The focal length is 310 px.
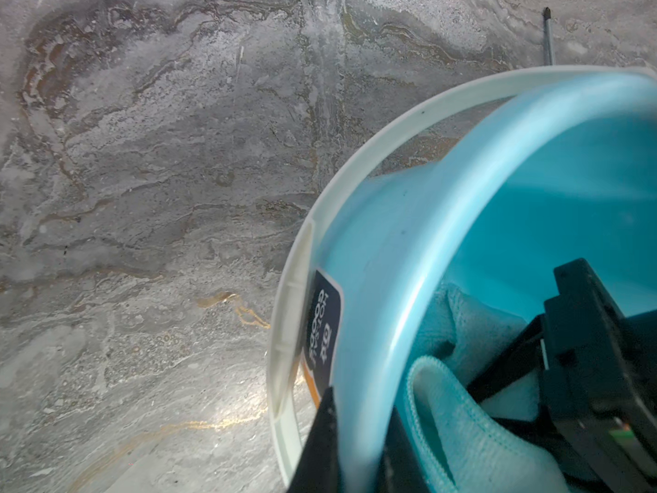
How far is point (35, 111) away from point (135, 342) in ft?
0.52

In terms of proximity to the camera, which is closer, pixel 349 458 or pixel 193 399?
pixel 349 458

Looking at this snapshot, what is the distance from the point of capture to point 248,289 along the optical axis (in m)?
0.25

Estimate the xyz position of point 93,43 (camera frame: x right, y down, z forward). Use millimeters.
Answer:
(-162, -133, 230)

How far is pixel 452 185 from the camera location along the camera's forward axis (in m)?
0.07

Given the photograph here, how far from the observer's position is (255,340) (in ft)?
0.83

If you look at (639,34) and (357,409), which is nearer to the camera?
(357,409)

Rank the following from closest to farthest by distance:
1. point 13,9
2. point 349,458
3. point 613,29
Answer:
point 349,458 < point 13,9 < point 613,29

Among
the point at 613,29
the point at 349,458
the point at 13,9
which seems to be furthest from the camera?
the point at 613,29

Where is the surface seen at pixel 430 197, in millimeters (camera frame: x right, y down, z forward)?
(24, -11, 69)

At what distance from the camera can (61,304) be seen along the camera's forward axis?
0.23 m

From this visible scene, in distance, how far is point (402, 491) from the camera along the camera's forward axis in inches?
2.26

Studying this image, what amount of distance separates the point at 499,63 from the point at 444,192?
0.34m

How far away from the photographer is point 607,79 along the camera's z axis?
0.248 ft

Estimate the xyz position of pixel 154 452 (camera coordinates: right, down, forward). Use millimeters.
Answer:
(-122, 137, 240)

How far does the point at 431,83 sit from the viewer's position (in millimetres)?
292

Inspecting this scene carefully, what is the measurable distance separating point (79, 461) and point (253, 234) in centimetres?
18.2

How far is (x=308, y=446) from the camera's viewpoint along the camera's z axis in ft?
0.22

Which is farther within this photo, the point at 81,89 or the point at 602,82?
the point at 81,89

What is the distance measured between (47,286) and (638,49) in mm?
677

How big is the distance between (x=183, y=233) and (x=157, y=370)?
0.09 m

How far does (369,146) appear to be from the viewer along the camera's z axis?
0.14 metres

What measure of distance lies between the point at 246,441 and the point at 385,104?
289 millimetres
